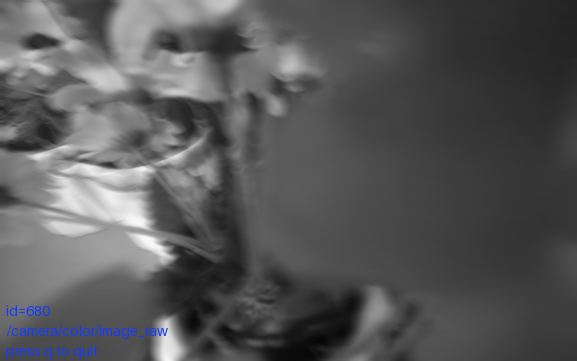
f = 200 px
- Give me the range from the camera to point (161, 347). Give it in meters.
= 0.061
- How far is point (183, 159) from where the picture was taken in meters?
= 0.138
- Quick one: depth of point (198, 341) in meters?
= 0.062
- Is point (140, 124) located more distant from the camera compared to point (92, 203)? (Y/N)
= N
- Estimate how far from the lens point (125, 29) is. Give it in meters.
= 0.071
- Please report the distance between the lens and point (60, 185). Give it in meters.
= 0.189
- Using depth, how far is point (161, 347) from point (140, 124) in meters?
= 0.091
